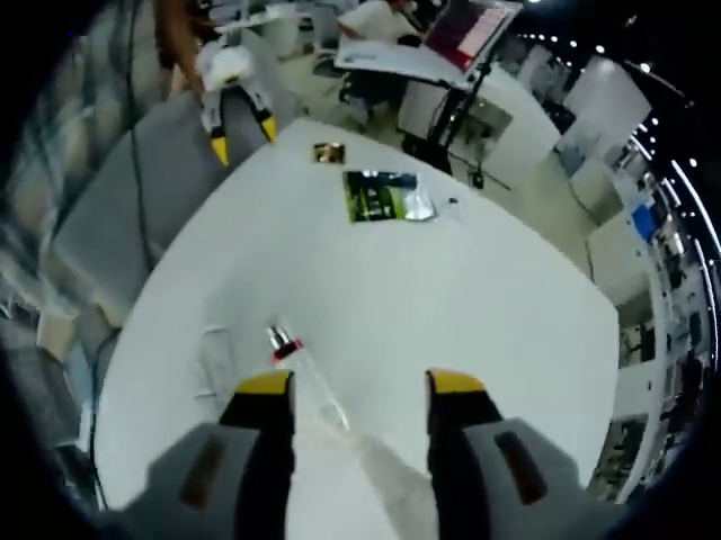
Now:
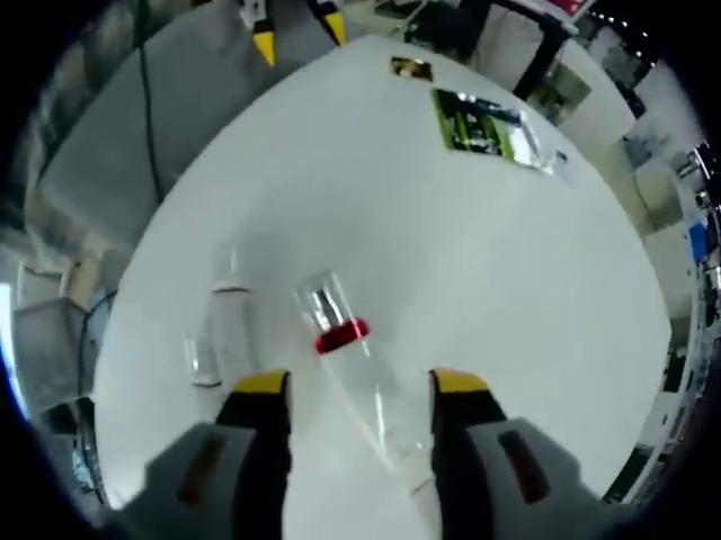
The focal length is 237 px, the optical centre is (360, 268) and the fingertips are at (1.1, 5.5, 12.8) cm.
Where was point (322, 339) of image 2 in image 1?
[276, 357]
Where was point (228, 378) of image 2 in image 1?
[223, 392]
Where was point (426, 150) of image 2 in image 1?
[337, 224]
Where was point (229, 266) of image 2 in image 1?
[215, 315]
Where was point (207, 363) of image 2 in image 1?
[205, 383]
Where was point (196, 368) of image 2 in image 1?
[196, 387]
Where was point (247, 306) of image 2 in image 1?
[230, 342]
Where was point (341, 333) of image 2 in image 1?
[287, 353]
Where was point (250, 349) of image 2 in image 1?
[234, 372]
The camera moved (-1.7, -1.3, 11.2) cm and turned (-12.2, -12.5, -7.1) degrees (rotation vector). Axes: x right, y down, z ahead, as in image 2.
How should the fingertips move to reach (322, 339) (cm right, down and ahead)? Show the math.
In image 1: (276, 357)
Lens distortion: too large to triangulate
Depth ≈ 14.1 cm
Right of the camera ≈ -2.4 cm
Down from the camera ≈ 4.4 cm
Offset = (right, down, depth) - fingertips = (-2.4, 4.4, 14.1) - (1.1, 5.5, 12.8) = (-3.5, -1.1, 1.3) cm
Between the fingers? maybe
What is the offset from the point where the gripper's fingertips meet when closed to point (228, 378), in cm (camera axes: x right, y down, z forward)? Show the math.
In image 1: (223, 392)
Lens distortion: too large to triangulate
Depth ≈ 13.8 cm
Right of the camera ≈ -9.6 cm
Down from the camera ≈ 8.0 cm
Offset = (right, down, depth) - fingertips = (-9.6, 8.0, 13.8) - (1.1, 5.5, 12.8) = (-10.7, 2.5, 1.0) cm
Between the fingers? no
